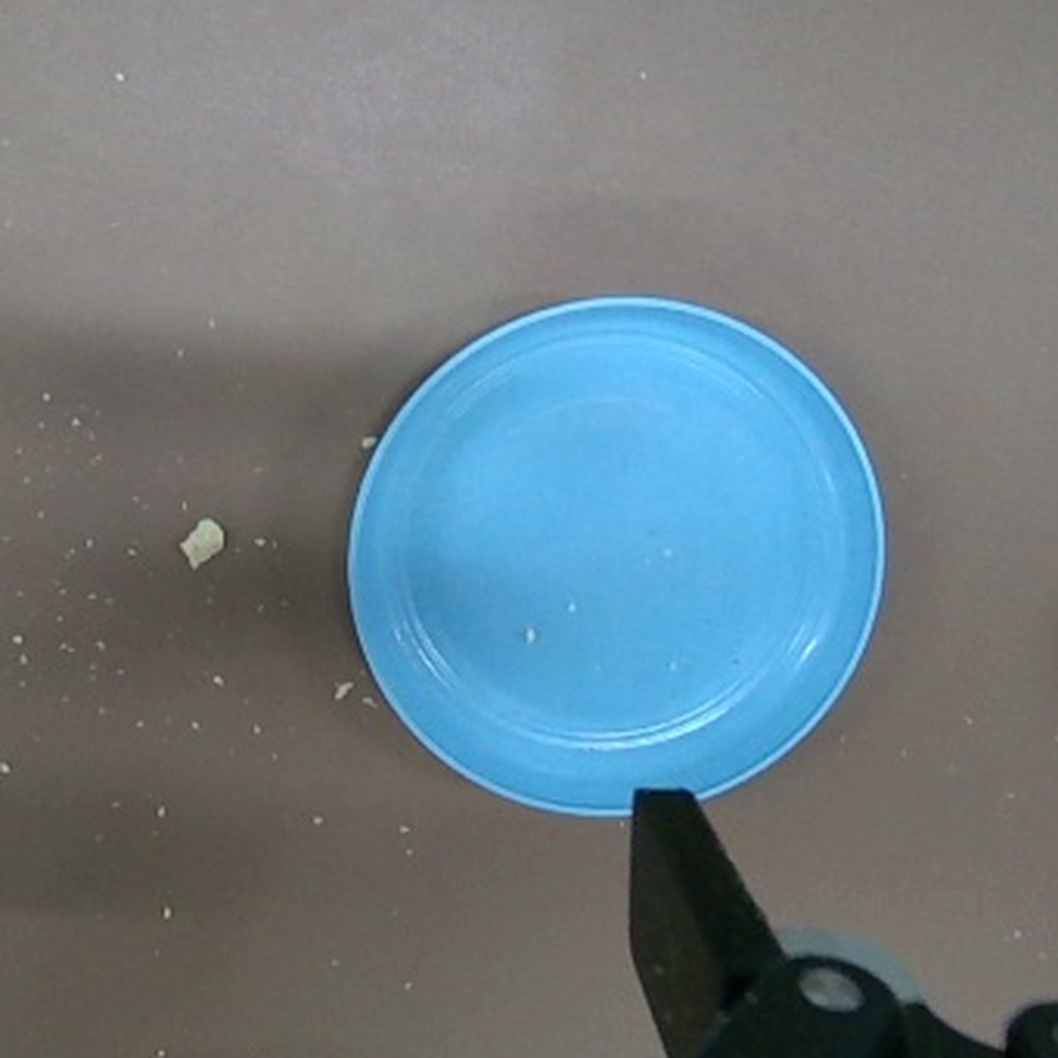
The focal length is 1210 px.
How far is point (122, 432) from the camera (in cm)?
46.1
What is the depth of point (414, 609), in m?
0.459
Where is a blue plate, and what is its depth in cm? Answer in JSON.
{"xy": [618, 535], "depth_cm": 46.0}
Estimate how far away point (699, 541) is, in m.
0.459
